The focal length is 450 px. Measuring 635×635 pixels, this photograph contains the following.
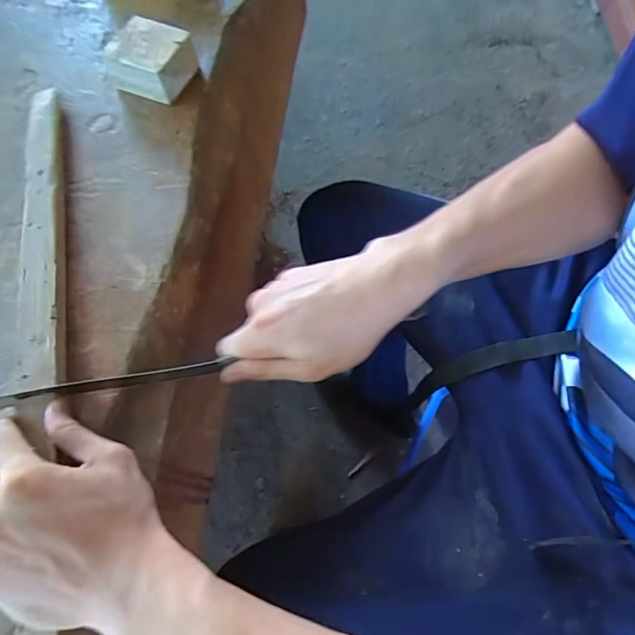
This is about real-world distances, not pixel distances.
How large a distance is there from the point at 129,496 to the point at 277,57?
0.571 metres

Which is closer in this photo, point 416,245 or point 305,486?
point 416,245

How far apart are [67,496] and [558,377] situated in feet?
1.402

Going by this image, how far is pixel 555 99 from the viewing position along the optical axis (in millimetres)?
1314

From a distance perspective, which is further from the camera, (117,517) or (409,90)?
(409,90)

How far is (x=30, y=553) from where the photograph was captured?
23.0cm

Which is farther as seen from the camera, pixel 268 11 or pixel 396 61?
pixel 396 61

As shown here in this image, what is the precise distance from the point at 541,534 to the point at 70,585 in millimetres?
352

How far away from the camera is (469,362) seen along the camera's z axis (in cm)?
46.5

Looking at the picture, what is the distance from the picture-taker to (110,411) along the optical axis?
321 mm

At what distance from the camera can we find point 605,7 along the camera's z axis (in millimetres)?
1344

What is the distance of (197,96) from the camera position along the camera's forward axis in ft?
1.466

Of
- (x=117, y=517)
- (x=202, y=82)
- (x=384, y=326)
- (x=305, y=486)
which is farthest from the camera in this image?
(x=305, y=486)

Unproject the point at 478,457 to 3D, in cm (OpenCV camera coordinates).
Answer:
(15.8, 13.8, 42.2)

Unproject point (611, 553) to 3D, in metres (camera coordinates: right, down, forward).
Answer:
(0.246, 0.197, 0.350)

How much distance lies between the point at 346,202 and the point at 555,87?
1.097 m

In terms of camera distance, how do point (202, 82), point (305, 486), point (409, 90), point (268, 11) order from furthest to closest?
point (409, 90)
point (305, 486)
point (268, 11)
point (202, 82)

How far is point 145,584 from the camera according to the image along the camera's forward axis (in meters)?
0.230

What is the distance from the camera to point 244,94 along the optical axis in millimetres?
517

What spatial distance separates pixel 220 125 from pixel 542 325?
37.7cm

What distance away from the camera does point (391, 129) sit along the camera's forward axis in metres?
1.342

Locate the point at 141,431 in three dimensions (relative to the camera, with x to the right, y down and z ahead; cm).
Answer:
(-13.0, 8.6, 33.2)

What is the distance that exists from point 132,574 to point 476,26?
67.19 inches
